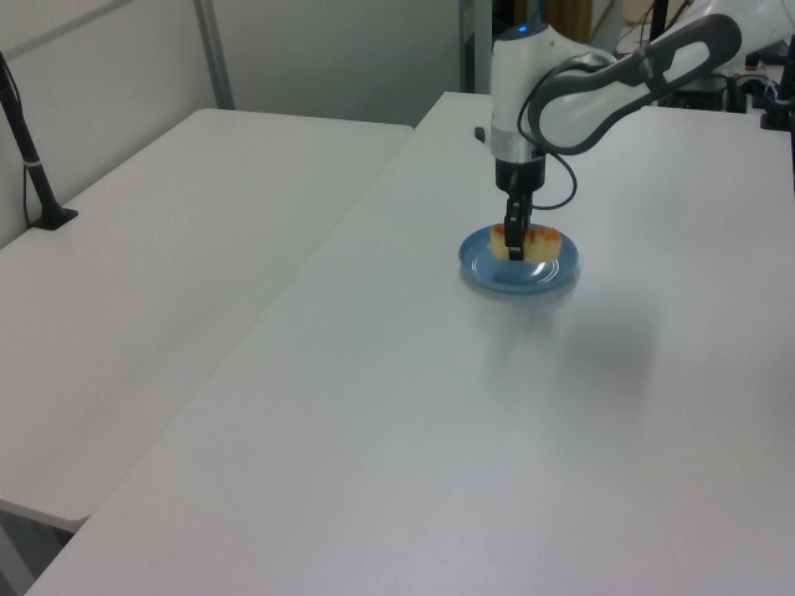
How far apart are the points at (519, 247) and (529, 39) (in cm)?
32.6
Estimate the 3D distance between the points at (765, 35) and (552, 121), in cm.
25.5
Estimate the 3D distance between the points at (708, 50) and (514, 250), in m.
0.427
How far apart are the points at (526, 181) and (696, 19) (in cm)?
33.2
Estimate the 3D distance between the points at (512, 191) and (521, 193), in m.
0.013
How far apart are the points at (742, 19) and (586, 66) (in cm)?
19.3
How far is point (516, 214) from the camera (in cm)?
113.9
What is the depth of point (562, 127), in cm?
94.8
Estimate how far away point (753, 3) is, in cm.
85.0
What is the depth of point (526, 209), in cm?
116.6
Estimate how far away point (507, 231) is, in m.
1.151
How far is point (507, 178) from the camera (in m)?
1.128
